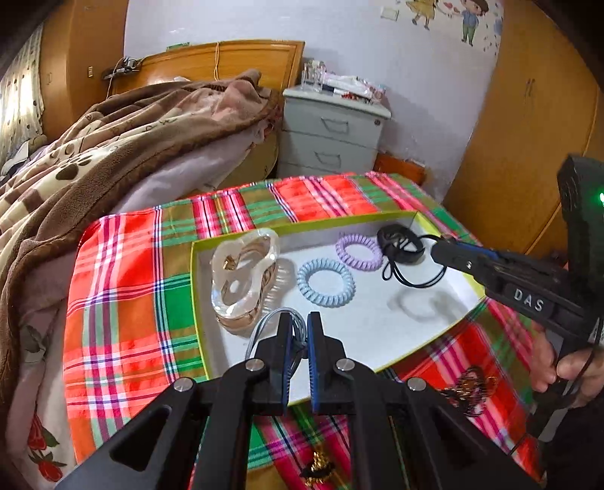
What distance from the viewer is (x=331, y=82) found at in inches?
30.73

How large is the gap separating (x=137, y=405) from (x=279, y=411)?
0.14 meters

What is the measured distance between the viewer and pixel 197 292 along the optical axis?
171mm

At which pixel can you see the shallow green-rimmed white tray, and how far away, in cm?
(381, 323), 19.6 cm

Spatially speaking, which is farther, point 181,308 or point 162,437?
point 181,308

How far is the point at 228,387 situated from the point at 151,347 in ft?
0.43

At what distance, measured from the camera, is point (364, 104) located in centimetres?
70.2

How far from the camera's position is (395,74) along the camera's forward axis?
0.85 metres

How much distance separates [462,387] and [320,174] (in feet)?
2.91

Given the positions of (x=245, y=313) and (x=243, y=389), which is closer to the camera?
(x=243, y=389)

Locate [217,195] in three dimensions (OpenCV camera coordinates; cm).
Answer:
(-10.9, -8.6, 29.1)

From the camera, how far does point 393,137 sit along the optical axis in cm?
101.3

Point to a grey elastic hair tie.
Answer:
(273,325)

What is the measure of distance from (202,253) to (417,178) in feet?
3.87

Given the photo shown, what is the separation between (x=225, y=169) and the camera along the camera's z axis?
562 millimetres

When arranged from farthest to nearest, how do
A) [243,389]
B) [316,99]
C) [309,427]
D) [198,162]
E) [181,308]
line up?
[316,99] > [198,162] > [181,308] > [309,427] > [243,389]

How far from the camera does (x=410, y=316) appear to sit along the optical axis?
204 mm

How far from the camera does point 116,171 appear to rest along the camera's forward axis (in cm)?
32.0

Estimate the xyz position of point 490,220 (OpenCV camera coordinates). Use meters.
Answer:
(0.891, -0.180, 0.798)
